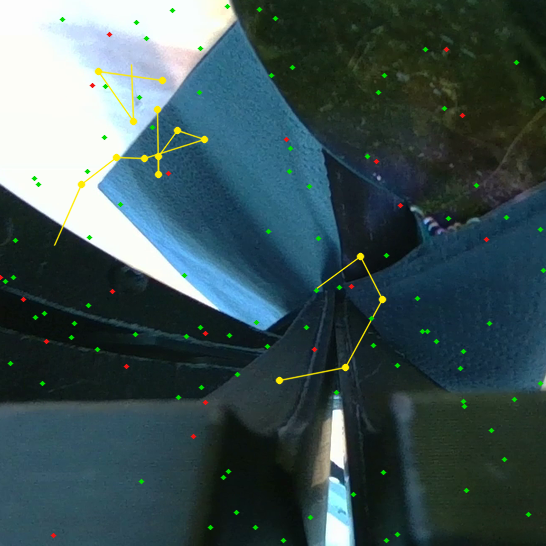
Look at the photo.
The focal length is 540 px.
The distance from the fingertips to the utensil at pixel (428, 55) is 0.086 meters.
